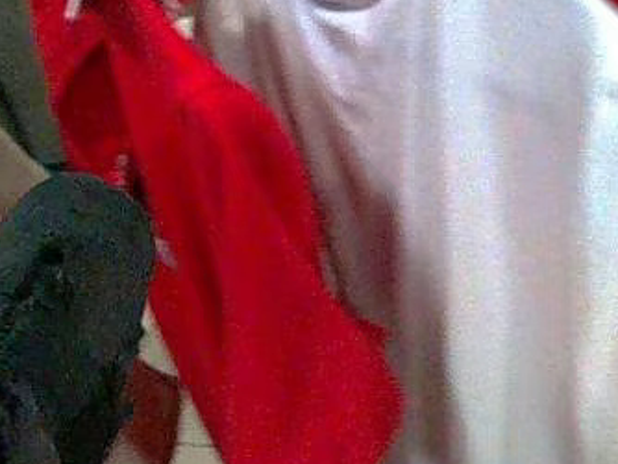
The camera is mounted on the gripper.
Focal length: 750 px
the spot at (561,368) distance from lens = 12.3 inches
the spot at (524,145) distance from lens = 10.5 inches
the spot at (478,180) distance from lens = 11.8 inches
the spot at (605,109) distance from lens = 8.5 inches
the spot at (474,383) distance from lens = 15.6 inches
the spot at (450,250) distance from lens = 13.5 inches
